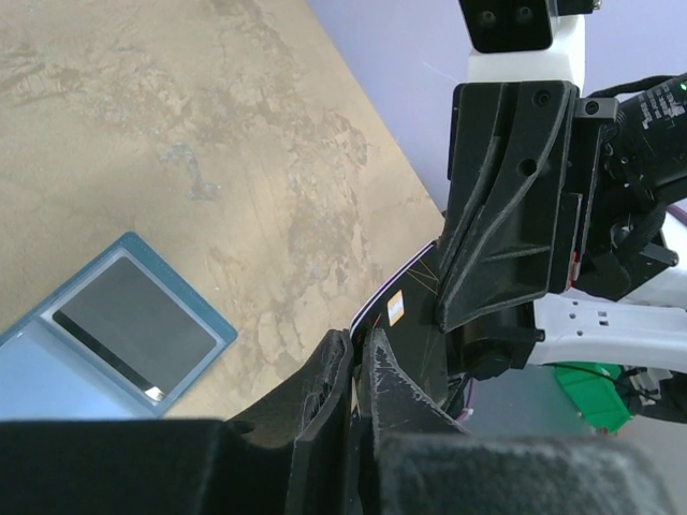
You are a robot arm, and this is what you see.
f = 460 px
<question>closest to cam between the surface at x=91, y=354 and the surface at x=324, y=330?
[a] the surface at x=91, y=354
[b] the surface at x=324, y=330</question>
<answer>a</answer>
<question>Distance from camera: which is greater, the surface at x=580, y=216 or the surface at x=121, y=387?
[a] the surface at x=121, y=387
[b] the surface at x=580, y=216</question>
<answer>a</answer>
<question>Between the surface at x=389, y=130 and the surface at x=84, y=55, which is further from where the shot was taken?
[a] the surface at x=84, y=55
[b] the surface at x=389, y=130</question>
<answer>b</answer>
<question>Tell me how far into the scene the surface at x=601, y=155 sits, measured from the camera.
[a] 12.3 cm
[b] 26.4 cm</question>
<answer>b</answer>
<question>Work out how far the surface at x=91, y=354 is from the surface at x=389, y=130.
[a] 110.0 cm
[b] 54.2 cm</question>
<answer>b</answer>
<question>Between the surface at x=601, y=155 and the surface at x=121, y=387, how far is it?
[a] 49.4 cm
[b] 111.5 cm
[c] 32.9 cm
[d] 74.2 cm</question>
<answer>c</answer>
